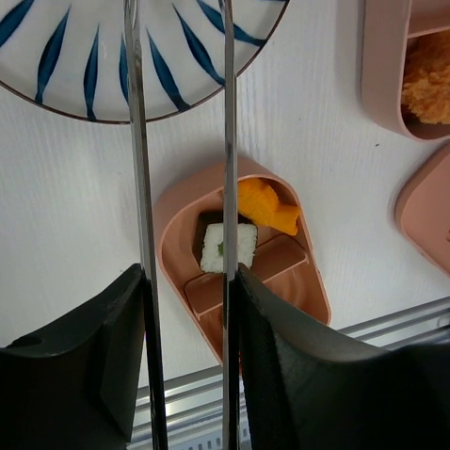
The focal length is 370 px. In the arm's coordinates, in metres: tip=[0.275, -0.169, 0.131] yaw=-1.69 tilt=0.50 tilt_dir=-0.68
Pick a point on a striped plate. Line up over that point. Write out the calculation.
Striped plate: pixel (54, 50)
Where the gripper would land: (142, 181)
Gap right in the picture ≈ -0.044 m
Gap up in the picture ≈ 0.081 m
Picture right, in the arm's axes = (cos(yaw), sin(yaw)) = (cos(-1.69), sin(-1.69)) = (-0.119, -0.993)
Picture up, in the arm's axes = (-sin(yaw), cos(yaw)) = (0.993, -0.119)
Move = gap right * picture right + gap up * picture up = -0.044 * (-0.119, -0.993) + 0.081 * (0.993, -0.119) = (0.086, 0.034) m
Goal = tip + move = (0.275, -0.169) + (0.086, 0.034) = (0.361, -0.135) m
Length of the move = sqrt(0.086^2 + 0.034^2) = 0.092 m
Lined up already (within 0.02 m)? 0.092 >= 0.02, so no
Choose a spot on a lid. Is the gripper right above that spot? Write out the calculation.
Lid: pixel (439, 204)
Where the gripper would land: (142, 181)
Gap right in the picture ≈ 0.267 m
Gap up in the picture ≈ -0.049 m
Picture right, in the arm's axes = (cos(yaw), sin(yaw)) = (cos(-1.69), sin(-1.69)) = (-0.119, -0.993)
Picture up, in the arm's axes = (-sin(yaw), cos(yaw)) = (0.993, -0.119)
Move = gap right * picture right + gap up * picture up = 0.267 * (-0.119, -0.993) + (-0.049) * (0.993, -0.119) = (-0.080, -0.259) m
Goal = tip + move = (0.275, -0.169) + (-0.080, -0.259) = (0.195, -0.428) m
Length of the move = sqrt((-0.080)^2 + (-0.259)^2) = 0.271 m
Lined up (within 0.02 m)? 0.271 >= 0.02, so no
